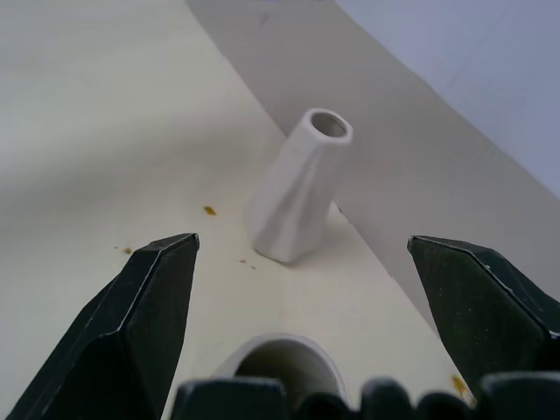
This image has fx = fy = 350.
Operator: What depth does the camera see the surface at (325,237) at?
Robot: 39.0 cm
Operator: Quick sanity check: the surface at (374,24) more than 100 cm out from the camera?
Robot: Nope
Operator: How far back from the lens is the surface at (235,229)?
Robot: 36.1 cm
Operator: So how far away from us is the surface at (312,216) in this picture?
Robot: 30.9 cm
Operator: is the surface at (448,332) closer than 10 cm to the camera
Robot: Yep
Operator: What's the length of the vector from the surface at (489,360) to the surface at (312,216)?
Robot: 24.0 cm
